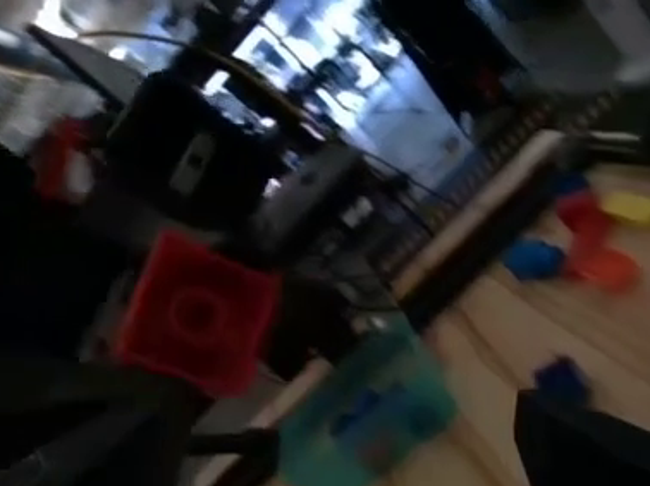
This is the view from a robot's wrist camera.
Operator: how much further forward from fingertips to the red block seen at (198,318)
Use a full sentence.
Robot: Moving straight along its axis, the tool tip reaches the level of the red block seen at (198,318) after 29 mm.
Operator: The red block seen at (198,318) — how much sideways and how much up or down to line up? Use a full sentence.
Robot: You point straight at the red block seen at (198,318) after moving 36 mm to the left and 7 mm up.
